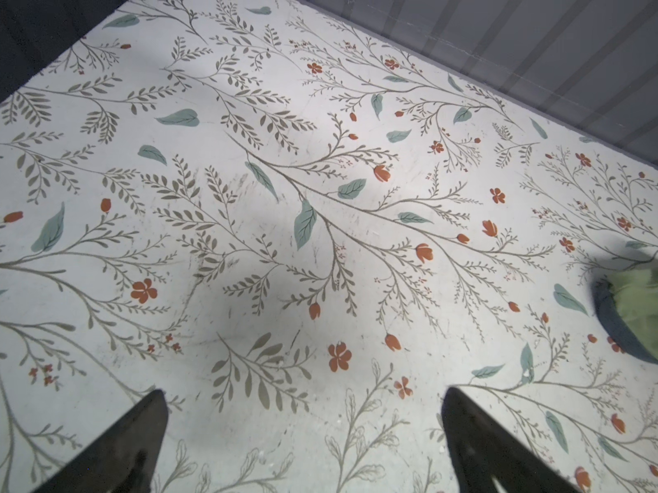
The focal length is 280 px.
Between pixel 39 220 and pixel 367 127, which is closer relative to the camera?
pixel 39 220

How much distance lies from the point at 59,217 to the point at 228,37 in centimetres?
21.5

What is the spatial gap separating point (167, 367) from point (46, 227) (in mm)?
113

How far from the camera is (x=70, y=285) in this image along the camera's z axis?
0.149 m

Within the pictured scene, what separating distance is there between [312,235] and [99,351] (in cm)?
14.6

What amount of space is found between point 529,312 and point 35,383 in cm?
32.7

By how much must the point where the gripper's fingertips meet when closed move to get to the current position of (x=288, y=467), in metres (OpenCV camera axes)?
(-0.013, 0.062, 0.056)

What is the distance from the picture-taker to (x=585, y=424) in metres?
0.211

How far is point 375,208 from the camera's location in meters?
0.233

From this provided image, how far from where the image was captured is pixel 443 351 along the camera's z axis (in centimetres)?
20.1

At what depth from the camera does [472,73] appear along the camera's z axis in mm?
381

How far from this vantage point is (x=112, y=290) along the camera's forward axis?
0.509ft

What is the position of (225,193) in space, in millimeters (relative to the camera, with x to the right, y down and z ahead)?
(-78, -37, 200)

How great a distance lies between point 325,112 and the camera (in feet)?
0.854

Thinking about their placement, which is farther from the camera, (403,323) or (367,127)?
(367,127)

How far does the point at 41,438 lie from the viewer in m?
0.123

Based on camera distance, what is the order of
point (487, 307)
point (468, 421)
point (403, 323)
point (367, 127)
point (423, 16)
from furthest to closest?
1. point (423, 16)
2. point (367, 127)
3. point (487, 307)
4. point (403, 323)
5. point (468, 421)

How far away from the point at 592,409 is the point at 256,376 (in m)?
0.240

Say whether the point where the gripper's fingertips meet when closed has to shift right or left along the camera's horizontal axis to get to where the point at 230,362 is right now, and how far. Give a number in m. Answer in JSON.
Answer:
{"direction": "left", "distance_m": 0.049}

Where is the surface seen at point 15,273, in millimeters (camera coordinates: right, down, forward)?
(-182, 15, 143)

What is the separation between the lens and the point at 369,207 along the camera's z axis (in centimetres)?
23.2

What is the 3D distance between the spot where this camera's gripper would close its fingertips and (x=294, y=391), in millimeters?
78

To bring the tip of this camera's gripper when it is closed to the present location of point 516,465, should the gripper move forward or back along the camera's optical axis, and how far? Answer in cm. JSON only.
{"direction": "back", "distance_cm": 2.8}

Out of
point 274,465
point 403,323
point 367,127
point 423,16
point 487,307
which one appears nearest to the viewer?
point 274,465

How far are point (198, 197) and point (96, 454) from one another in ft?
0.519

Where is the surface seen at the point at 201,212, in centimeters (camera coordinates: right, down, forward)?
(-9.1, -2.2, 18.9)

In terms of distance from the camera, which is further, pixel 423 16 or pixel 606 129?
pixel 606 129
